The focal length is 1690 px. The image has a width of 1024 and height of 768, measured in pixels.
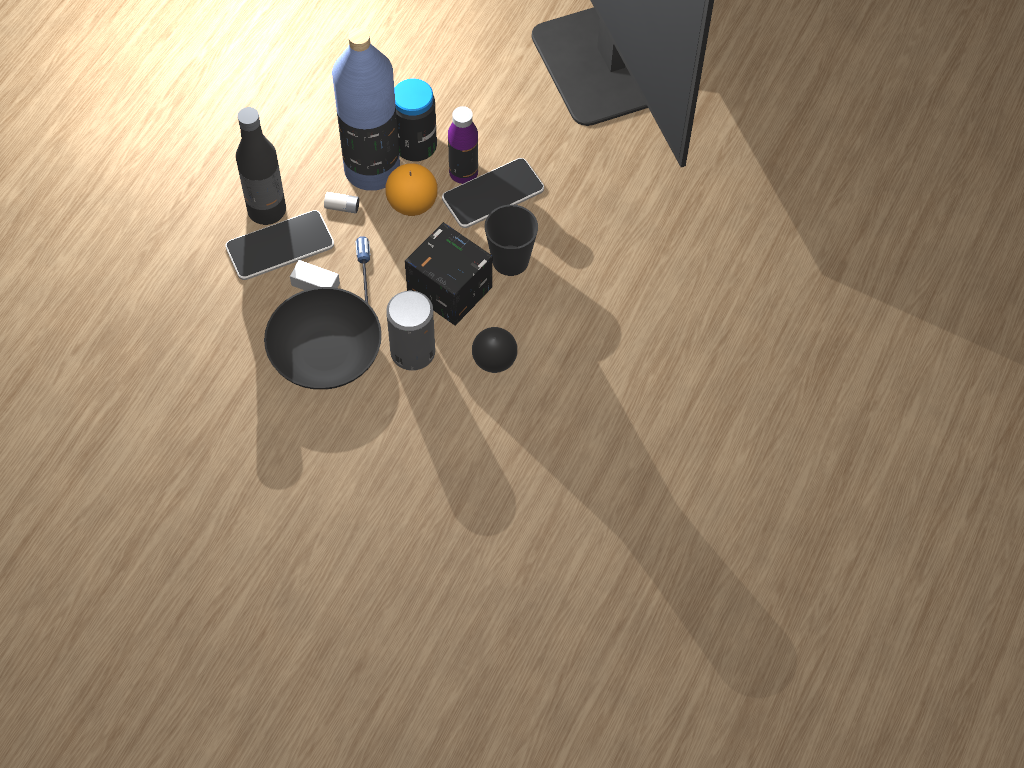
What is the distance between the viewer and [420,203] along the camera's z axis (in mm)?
2553

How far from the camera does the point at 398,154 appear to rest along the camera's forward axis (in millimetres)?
2603

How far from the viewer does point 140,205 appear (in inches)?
102.56

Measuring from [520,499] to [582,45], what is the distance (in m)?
0.817

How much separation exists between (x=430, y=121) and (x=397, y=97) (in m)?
0.065

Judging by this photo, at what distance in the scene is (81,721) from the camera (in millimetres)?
2210

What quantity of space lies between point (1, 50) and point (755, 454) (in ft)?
4.538

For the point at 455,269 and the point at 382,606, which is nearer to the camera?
the point at 382,606

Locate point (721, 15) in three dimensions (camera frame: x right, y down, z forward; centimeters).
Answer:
(34.7, -61.1, 280.4)

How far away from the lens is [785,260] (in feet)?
8.436

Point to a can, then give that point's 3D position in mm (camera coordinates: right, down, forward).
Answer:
(411, 330), at (-141, -75, 2366)

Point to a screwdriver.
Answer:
[363, 258]

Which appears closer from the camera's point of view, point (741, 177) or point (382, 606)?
point (382, 606)

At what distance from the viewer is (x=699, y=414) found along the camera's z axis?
2.441m

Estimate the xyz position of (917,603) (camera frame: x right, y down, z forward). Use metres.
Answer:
(0.553, 0.299, 2.304)

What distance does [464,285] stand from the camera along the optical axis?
2442mm

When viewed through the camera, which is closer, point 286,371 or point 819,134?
point 286,371

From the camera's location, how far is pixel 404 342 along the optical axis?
2396 millimetres

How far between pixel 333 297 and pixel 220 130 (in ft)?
1.258
